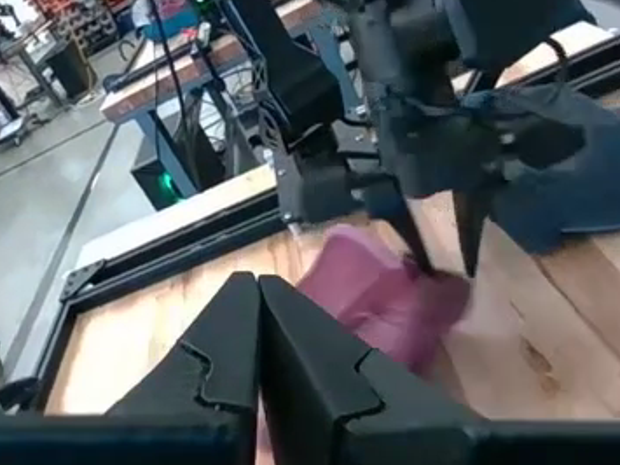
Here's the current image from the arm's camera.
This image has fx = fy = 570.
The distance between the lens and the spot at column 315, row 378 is 7 cm.
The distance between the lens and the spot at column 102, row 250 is 81 cm.
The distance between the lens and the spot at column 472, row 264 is 44 cm.
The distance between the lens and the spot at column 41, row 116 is 528 cm.
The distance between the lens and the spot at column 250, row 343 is 8 cm.
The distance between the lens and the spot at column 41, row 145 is 498 cm.
